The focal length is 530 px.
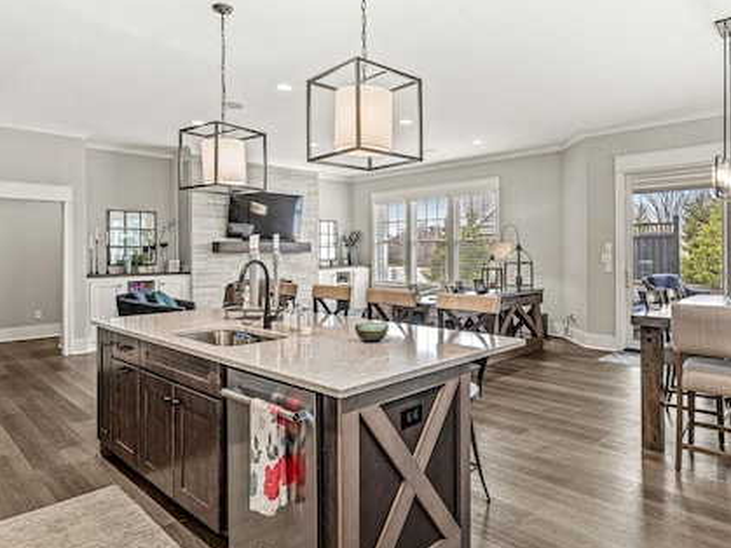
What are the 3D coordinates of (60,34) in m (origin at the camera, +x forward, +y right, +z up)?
(3.79, -2.09, 1.66)

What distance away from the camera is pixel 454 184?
888cm

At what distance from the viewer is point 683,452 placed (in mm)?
3335

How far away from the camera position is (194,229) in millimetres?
7838

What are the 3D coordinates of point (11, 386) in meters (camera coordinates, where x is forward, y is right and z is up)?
(5.44, -3.38, -1.07)

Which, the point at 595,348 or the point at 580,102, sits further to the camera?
the point at 595,348

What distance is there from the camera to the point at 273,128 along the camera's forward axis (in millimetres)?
6580

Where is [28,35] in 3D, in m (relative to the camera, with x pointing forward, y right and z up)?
(3.83, -2.33, 1.66)

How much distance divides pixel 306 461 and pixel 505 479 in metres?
1.62

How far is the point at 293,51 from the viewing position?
4033 mm

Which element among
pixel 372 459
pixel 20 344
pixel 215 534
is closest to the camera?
pixel 372 459

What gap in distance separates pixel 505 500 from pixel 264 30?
330 centimetres

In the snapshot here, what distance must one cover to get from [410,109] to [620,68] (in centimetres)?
210

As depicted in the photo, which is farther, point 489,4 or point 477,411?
point 477,411

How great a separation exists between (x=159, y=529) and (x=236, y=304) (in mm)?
1618

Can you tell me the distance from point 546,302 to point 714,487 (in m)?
4.99

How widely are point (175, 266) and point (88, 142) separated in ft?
6.50

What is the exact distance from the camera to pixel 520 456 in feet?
11.0

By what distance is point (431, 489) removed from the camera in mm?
2105

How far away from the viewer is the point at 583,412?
414 centimetres

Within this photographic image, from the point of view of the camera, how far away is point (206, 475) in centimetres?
244

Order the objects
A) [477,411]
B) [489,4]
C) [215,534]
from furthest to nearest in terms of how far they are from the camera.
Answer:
[477,411]
[489,4]
[215,534]

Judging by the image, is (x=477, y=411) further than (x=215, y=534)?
Yes
